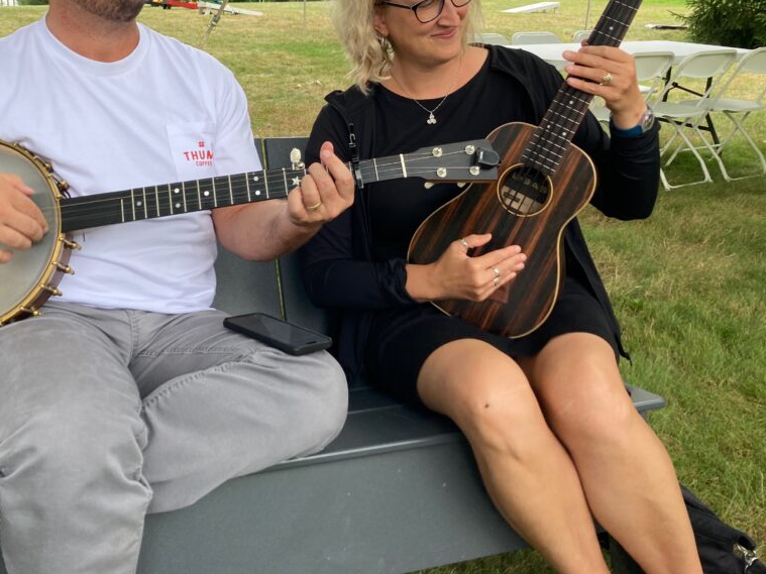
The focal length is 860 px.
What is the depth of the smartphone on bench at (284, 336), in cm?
192.1
